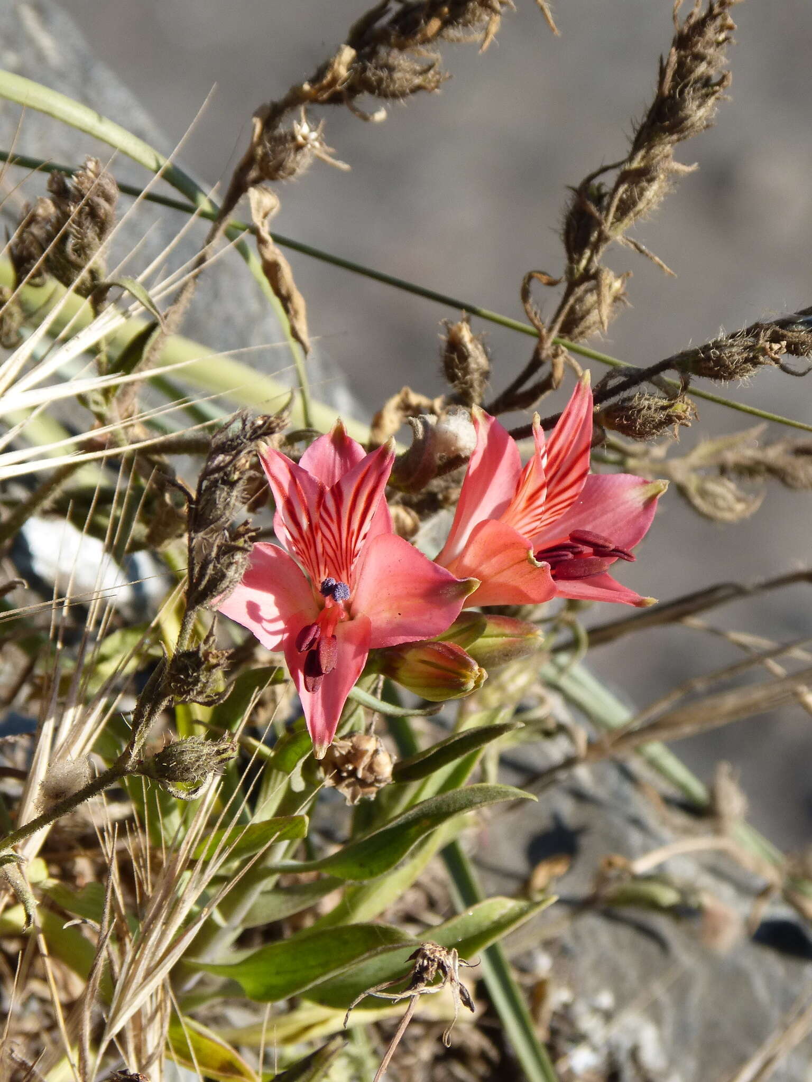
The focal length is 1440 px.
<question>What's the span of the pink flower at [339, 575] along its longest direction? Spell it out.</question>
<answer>Four centimetres.</answer>
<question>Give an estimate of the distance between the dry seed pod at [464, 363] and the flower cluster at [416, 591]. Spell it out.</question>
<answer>Five centimetres.</answer>
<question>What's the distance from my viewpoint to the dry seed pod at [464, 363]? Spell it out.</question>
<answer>Twenty-two centimetres.</answer>
